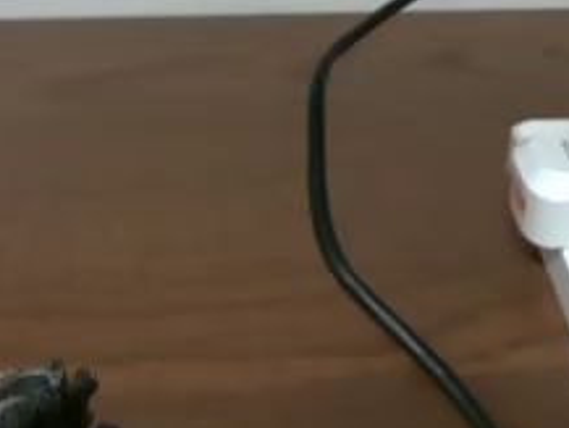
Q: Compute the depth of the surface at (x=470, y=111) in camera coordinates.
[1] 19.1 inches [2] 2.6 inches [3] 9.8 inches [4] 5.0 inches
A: [1] 19.1 inches
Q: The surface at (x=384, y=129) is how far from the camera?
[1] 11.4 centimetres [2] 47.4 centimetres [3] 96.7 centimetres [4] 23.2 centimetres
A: [2] 47.4 centimetres
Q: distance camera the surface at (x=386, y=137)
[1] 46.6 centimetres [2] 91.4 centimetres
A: [1] 46.6 centimetres
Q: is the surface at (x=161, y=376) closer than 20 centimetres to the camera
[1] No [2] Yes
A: [1] No
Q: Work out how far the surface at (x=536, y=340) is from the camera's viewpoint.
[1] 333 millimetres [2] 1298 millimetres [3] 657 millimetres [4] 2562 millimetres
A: [1] 333 millimetres
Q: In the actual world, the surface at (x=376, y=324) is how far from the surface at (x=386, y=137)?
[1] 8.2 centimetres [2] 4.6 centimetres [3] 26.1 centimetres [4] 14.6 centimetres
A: [4] 14.6 centimetres
